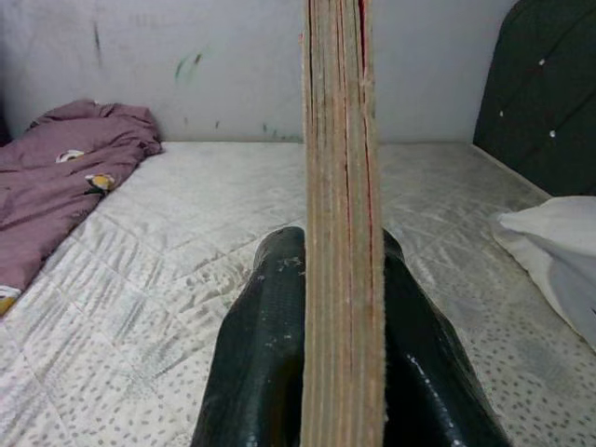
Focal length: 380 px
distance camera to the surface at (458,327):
623 millimeters
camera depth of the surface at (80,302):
658 millimeters
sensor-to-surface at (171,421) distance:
469 millimeters
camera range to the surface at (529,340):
603 millimeters
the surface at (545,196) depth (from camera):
1078 millimeters
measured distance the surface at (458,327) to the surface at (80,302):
645 millimeters
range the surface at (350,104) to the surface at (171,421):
511 millimeters
